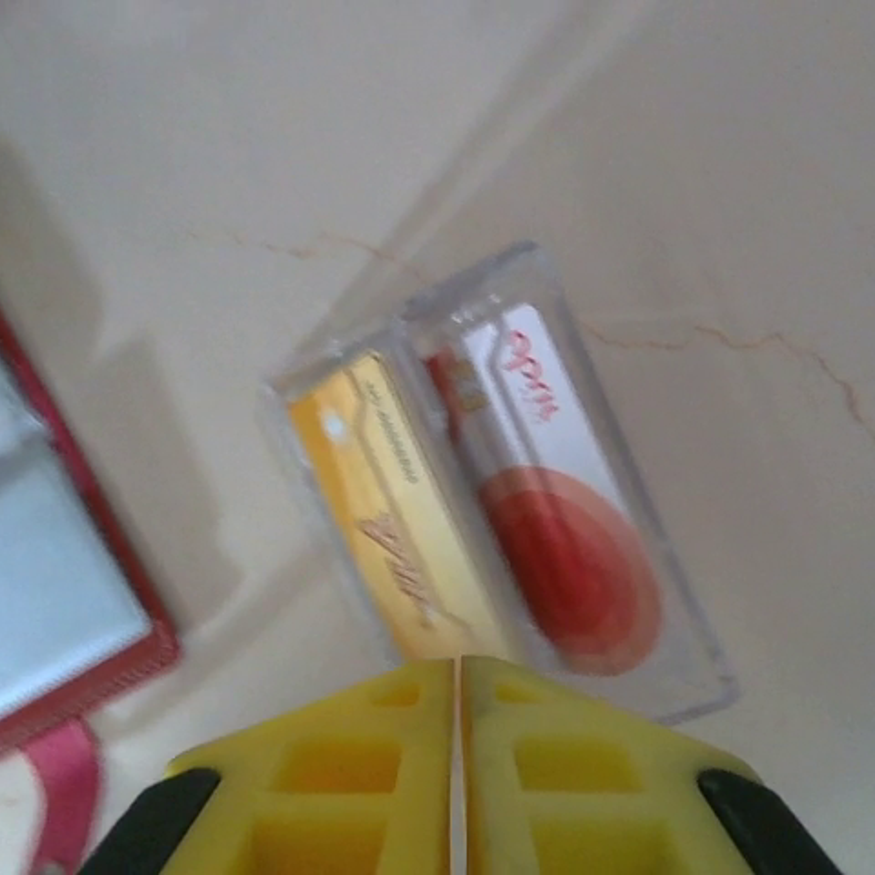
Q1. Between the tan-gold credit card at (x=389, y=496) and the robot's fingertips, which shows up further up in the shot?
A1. the tan-gold credit card at (x=389, y=496)

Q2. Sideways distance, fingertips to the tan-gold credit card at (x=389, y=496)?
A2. 1.6 cm to the left

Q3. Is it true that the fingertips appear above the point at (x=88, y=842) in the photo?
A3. yes

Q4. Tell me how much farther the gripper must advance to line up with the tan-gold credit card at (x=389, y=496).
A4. 7.8 cm

